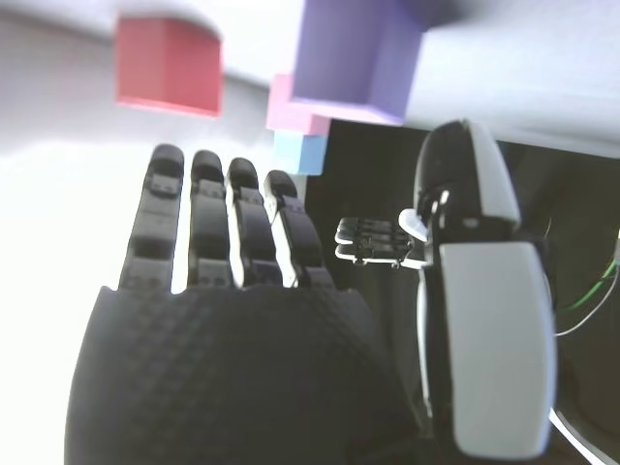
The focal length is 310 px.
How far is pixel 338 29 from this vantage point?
0.463 ft

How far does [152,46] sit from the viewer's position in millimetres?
211

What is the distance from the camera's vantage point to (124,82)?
0.747 feet

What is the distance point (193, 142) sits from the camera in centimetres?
45.6

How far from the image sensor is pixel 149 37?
0.692 feet

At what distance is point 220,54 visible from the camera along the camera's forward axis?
0.243 meters

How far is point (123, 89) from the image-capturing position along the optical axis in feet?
0.751

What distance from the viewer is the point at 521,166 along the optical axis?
2.261 ft

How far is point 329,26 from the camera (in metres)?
0.144
